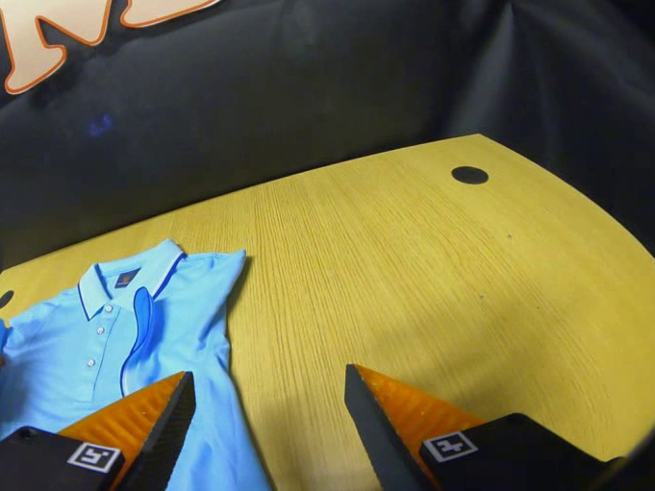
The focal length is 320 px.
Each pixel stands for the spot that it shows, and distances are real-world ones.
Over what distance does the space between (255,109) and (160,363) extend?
1.254 feet

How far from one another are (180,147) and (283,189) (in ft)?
0.555

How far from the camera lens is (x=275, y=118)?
1.343 ft

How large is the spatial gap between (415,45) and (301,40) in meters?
0.196

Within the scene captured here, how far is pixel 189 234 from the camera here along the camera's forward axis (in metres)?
0.388

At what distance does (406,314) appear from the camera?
0.808 ft

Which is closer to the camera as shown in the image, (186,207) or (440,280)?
(440,280)

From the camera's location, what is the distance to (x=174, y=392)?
10.7 centimetres

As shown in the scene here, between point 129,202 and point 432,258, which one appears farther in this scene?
point 129,202

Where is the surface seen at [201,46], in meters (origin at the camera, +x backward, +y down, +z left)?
(-0.299, -0.301, 0.148)

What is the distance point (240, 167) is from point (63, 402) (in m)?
0.432

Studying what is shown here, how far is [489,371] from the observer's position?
0.191 meters

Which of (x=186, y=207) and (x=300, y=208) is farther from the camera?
(x=186, y=207)

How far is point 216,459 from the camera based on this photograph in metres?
0.154

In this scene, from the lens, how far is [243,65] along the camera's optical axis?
0.339 metres

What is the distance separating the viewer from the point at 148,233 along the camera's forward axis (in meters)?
0.408

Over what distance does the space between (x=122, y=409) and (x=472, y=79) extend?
2.280 feet

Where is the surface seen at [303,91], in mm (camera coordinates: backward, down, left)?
(-394, -252, 25)

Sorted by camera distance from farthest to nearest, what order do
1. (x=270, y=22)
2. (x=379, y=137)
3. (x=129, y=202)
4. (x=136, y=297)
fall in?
1. (x=379, y=137)
2. (x=129, y=202)
3. (x=270, y=22)
4. (x=136, y=297)

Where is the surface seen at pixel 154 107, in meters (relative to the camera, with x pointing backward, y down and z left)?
(-0.332, -0.220, 0.227)

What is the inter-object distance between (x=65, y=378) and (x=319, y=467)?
0.889 feet

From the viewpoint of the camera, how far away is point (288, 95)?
391 mm

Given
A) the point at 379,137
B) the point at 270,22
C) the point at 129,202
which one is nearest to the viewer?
the point at 270,22
